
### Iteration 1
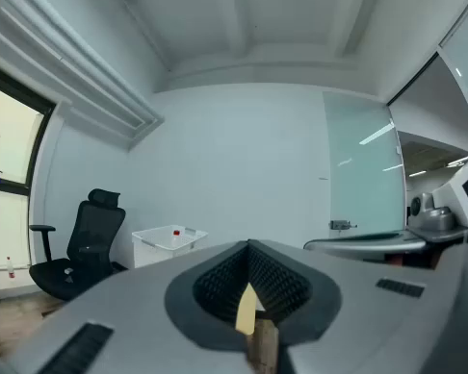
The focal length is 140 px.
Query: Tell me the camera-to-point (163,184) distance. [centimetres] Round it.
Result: Around 152 cm.
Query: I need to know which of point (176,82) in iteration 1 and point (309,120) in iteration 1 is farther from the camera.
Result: Point (176,82) in iteration 1 is further.

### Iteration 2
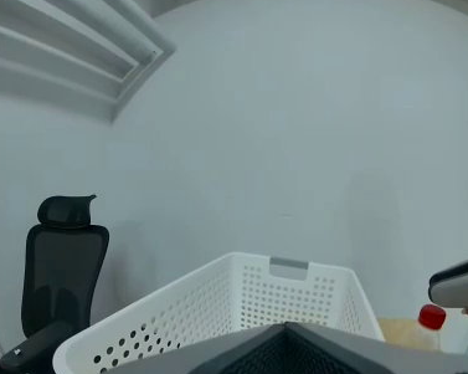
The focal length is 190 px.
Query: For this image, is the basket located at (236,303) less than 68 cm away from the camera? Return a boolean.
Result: true
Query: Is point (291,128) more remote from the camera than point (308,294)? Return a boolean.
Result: true
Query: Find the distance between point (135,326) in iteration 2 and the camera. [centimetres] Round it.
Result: Close to 17 cm.
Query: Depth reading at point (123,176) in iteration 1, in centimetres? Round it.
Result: Maybe 166 cm.
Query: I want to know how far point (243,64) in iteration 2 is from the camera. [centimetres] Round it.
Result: 98 cm, roughly.
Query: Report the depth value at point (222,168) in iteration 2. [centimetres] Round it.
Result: Point (222,168) in iteration 2 sits about 94 cm away.
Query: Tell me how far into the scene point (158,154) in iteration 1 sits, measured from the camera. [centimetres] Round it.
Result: 159 cm, roughly.
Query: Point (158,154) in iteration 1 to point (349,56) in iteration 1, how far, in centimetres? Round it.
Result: About 321 cm apart.
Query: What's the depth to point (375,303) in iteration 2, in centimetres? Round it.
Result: The depth is 58 cm.
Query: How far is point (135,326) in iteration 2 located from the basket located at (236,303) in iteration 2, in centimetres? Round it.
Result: ~25 cm
